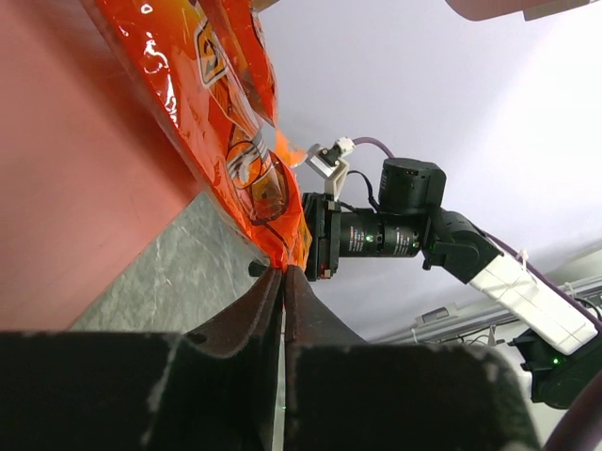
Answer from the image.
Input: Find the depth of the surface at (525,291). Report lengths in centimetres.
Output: 44.6 centimetres
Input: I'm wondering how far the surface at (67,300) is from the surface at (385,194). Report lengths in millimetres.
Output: 392 millimetres
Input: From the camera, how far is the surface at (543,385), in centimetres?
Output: 48.6 centimetres
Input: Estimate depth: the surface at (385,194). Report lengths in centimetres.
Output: 43.1 centimetres
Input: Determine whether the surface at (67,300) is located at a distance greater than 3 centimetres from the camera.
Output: Yes
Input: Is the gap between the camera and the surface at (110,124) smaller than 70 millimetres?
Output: No
